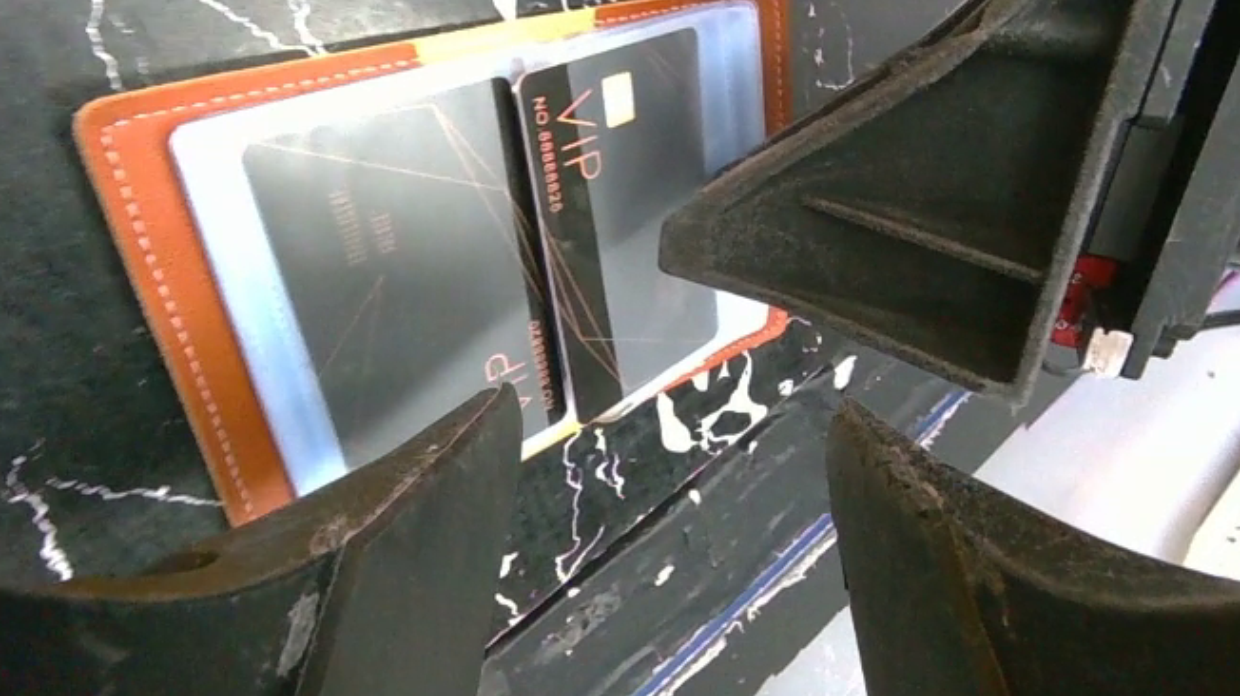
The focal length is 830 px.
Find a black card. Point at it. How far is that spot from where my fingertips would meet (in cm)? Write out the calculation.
Where the fingertips would meet: pixel (666, 406), depth ≈ 14.9 cm
Black card: pixel (388, 191), depth ≈ 15.8 cm
Forward = object depth − fingertip depth = 15.8 − 14.9 = 0.9 cm
Right of the fingertips ≈ -5.3 cm
Down from the fingertips ≈ -4.0 cm
Total distance = √(forward² + right² + down²) = √(0.9² + (-5.3)² + (-4.0)²) = 6.7 cm
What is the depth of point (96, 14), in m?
0.128
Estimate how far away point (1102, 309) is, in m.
0.147
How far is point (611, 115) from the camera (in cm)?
18.5
